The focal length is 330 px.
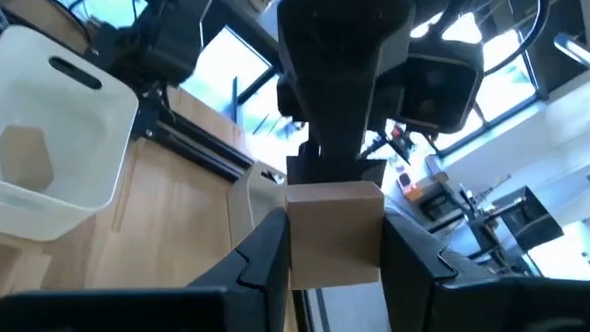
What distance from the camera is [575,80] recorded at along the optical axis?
4210mm

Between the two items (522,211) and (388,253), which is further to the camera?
(522,211)

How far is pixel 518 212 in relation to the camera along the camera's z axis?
3101mm

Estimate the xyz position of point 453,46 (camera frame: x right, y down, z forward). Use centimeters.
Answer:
(9.5, -7.2, 19.3)

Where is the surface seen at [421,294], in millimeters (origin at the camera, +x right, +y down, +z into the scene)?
(27, 28, 69)

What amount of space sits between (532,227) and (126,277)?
3.56 meters

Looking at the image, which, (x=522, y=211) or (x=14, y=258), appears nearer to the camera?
(x=14, y=258)

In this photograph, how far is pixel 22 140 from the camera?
1.088ft

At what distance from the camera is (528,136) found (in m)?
4.42

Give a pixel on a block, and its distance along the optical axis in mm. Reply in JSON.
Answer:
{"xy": [334, 232], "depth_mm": 101}

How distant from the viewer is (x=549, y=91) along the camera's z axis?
4279 millimetres

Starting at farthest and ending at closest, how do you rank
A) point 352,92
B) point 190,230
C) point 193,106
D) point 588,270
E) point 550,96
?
point 550,96, point 588,270, point 193,106, point 190,230, point 352,92

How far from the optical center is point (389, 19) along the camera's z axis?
151 millimetres

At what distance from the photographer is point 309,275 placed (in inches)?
4.24

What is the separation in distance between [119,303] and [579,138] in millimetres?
5486

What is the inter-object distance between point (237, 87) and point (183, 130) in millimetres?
2342

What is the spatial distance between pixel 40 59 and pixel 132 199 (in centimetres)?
19.1

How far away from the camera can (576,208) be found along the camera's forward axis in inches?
154.48
